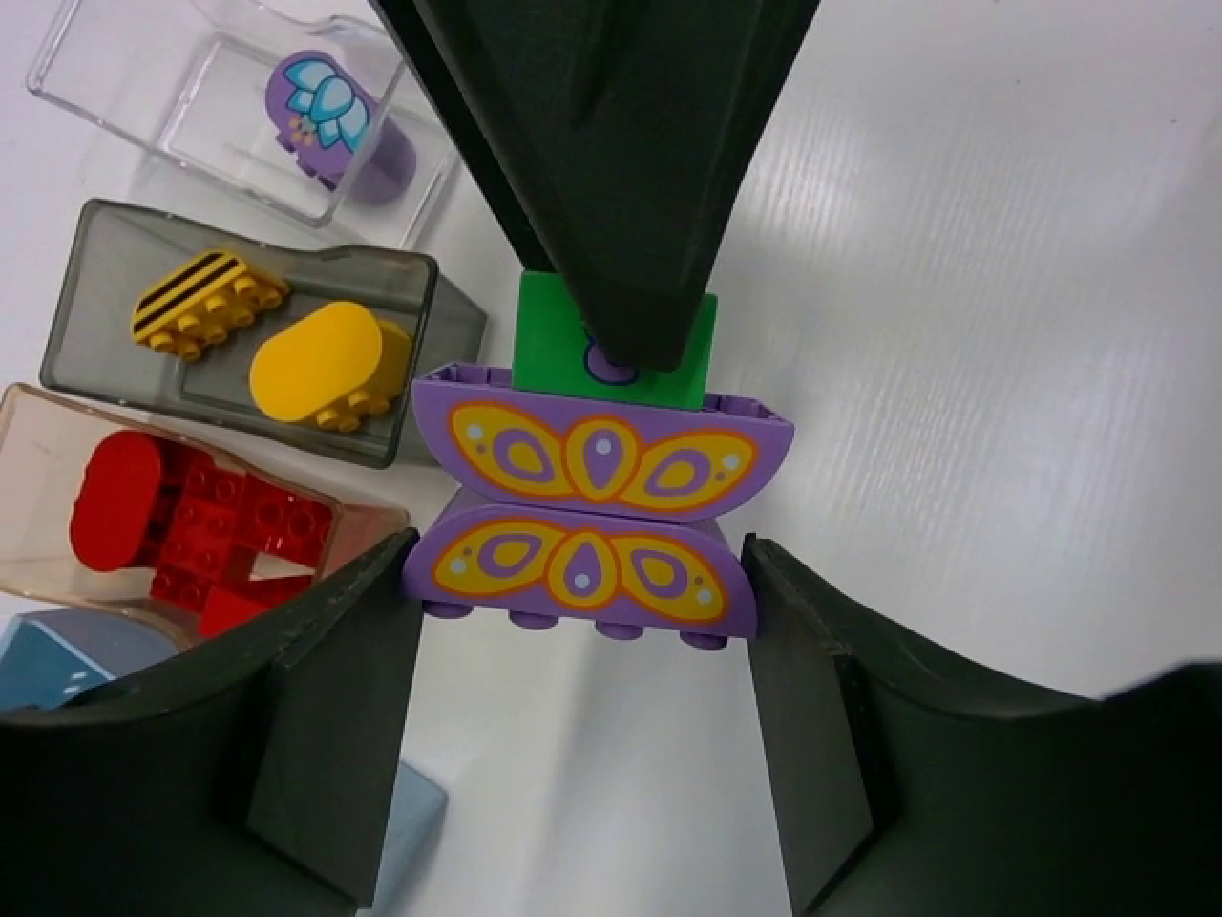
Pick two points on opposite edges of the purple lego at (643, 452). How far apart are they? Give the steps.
True size: about 6.0 cm
Endpoints: (419, 426), (776, 468)
Size in the image = sqrt((776 - 419)^2 + (468 - 426)^2) = 359 px
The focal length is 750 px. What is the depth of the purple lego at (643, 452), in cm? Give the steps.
Distance from the camera = focal length * true size / size in the image = 750 * 6.0 / 359 = 12.5 cm
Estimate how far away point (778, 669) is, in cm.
11.7
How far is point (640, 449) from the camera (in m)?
0.124
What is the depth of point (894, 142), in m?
0.305
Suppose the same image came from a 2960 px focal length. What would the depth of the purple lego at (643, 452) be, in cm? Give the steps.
Distance from the camera = focal length * true size / size in the image = 2960 * 6.0 / 359 = 49.5 cm
